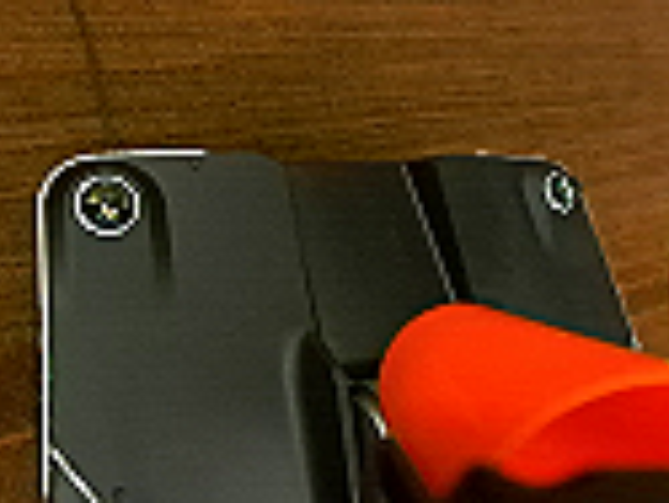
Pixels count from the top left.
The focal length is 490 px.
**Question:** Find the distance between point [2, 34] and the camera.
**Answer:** Its depth is about 695 millimeters.

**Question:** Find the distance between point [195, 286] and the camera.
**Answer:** Its depth is about 435 millimeters.

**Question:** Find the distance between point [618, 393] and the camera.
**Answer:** Its depth is about 142 millimeters.

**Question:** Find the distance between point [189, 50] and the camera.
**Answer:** Its depth is about 712 millimeters.

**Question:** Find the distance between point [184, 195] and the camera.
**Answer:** Its depth is about 456 millimeters.

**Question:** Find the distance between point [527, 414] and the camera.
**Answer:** Its depth is about 117 millimeters.

